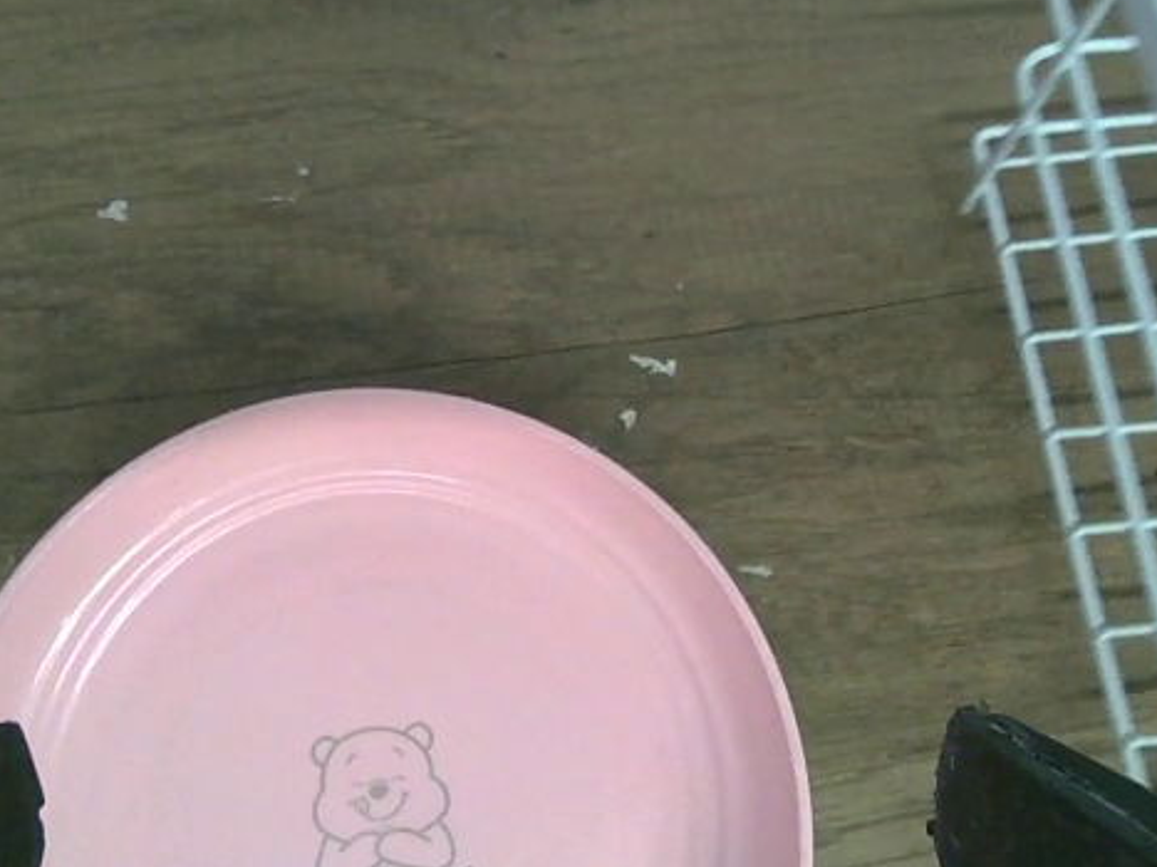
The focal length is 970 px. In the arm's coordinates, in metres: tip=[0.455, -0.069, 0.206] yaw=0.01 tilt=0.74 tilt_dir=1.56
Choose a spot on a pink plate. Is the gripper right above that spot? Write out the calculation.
Pink plate: at (402, 712)
Going straight down, the gripper lands at: (477, 749)
Error right in the image ≈ -0.018 m
Error up in the image ≈ 0.008 m
Image right, in the arm's axes = (cos(yaw), sin(yaw)) = (cos(0.01), sin(0.01)) = (1.000, 0.010)
Image up, in the arm's axes = (-sin(yaw), cos(yaw)) = (-0.010, 1.000)
Move = error right × image right + error up × image up = -0.018 × (1.000, 0.010) + 0.008 × (-0.010, 1.000) = (-0.018, 0.008) m
New position = tip + move = (0.455, -0.069) + (-0.018, 0.008) = (0.437, -0.061) m
Distance to move = √((-0.018)² + 0.008²) = 0.01970 m
Lined up (within 0.02 m)? 0.01970 < 0.02, so yes
